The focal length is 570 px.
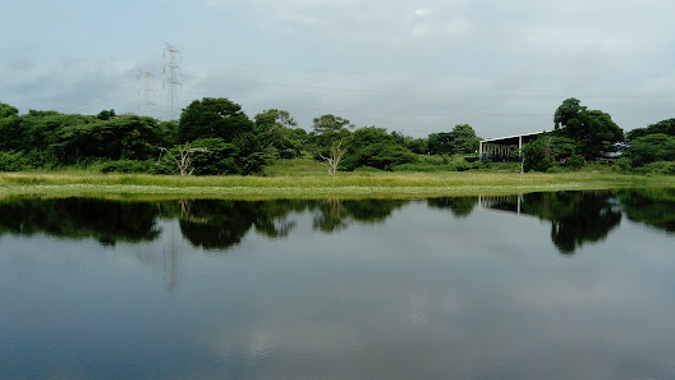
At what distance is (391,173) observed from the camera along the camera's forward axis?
161 ft

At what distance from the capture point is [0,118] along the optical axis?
52.7 metres

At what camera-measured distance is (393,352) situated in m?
6.99

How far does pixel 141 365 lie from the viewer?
659 cm

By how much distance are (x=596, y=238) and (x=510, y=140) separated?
55173mm

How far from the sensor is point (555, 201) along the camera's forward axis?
3066 cm

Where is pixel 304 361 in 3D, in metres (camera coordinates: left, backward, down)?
(0.37, -6.65, 2.01)

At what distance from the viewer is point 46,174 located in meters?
40.5

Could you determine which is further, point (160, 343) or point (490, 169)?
point (490, 169)

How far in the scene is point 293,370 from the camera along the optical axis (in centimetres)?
638

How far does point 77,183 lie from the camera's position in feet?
122

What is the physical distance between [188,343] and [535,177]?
46.9 metres

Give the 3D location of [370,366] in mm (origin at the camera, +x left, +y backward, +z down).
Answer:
(-379, -6485, 2028)

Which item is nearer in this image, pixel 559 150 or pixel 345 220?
pixel 345 220

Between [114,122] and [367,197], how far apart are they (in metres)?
24.6

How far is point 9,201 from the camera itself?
2702 cm

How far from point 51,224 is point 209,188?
17.1 m

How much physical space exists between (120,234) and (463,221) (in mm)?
11927

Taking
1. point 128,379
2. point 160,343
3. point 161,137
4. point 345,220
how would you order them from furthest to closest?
point 161,137
point 345,220
point 160,343
point 128,379

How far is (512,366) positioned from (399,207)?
67.0 feet

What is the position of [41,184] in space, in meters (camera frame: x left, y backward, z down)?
(17.75, -35.90, -0.25)

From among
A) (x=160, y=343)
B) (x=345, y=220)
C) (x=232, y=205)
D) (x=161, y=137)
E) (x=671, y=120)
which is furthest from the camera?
(x=671, y=120)

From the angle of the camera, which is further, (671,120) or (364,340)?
(671,120)
